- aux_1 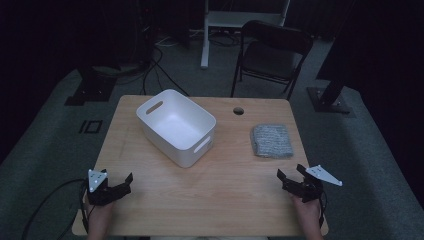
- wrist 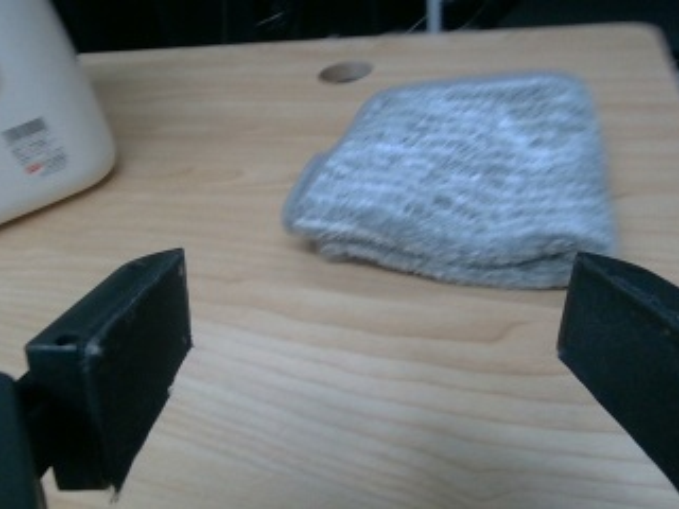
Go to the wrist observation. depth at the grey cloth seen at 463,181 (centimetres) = 23.5
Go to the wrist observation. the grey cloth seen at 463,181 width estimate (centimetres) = 15.0
